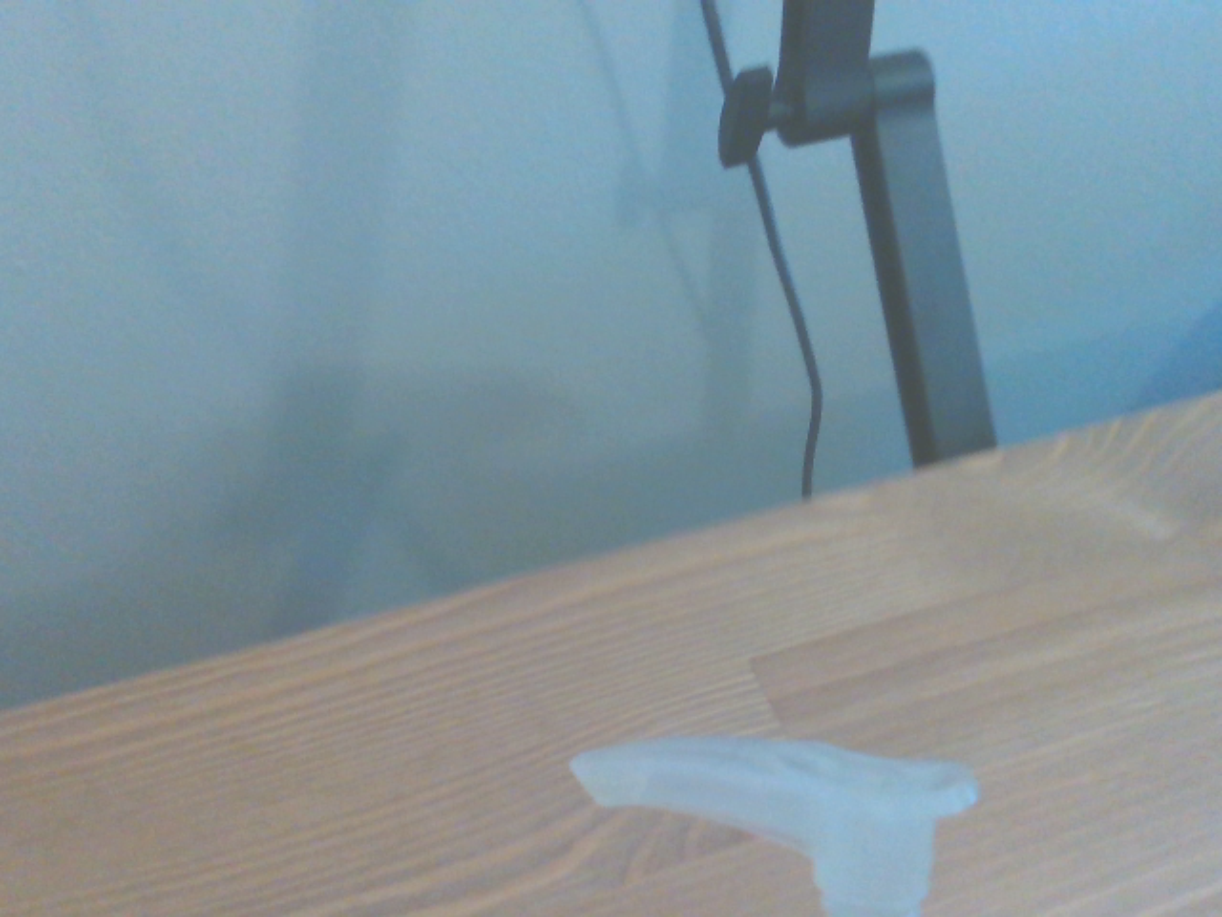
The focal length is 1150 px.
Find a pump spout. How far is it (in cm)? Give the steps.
Pixel: (772, 784)
Opposite edges: (588, 793), (932, 845)
Span in pixels = sqrt((932 - 588)^2 + (845 - 793)^2) = 348 px
Actual span: about 8.2 cm
Distance = focal length * actual span / span in pixels = 1150 * 8.2 / 348 = 27.1 cm
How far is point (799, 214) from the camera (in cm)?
67.1
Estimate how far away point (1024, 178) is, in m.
0.707
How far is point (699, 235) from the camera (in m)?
0.657
